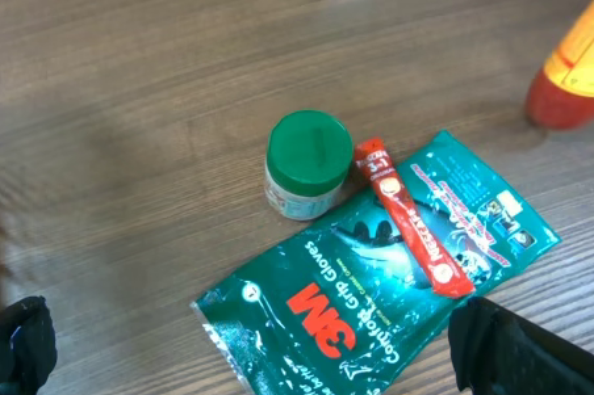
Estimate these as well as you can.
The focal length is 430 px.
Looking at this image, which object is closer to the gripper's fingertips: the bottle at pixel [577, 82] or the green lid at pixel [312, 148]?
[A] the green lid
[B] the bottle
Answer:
A
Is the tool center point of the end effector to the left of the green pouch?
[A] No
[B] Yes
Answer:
B
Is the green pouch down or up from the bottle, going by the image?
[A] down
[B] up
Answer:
A
